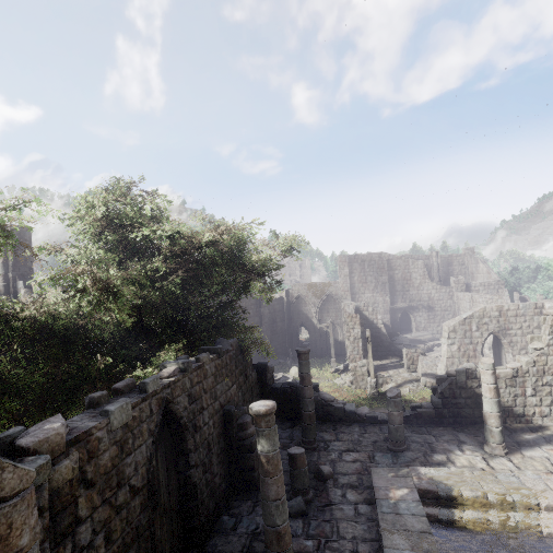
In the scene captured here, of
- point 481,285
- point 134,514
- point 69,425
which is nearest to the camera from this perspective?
point 69,425

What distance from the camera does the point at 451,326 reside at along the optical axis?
27.2 meters

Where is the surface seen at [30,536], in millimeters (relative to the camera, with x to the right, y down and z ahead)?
(-2857, 2990, 4205)

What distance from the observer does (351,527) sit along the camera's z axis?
10.1 metres

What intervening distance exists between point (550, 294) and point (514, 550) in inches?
1560

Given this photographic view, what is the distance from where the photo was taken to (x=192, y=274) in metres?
13.3

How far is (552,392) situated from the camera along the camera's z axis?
15.4m

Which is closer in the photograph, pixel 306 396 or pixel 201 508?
pixel 201 508

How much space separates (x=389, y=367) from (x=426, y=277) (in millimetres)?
17455

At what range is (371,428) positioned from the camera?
1635 cm

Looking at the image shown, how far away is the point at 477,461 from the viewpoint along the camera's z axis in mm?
13087

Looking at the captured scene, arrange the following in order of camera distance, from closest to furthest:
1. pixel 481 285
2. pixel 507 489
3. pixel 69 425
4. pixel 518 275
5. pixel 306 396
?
pixel 69 425
pixel 507 489
pixel 306 396
pixel 481 285
pixel 518 275

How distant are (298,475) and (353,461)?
3.26m

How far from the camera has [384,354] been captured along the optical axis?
3771 centimetres

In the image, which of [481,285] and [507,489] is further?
[481,285]

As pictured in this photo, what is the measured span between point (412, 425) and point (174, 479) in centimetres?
1139

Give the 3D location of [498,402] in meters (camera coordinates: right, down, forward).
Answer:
(8.11, 4.57, 13.32)

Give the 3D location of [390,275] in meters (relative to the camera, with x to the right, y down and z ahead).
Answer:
(15.22, -0.18, 47.18)

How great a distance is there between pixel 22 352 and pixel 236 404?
12326mm

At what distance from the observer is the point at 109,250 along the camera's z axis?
41.4ft

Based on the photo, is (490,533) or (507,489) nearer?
(490,533)

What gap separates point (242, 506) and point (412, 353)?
24305 millimetres

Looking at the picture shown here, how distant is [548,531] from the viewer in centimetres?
1007
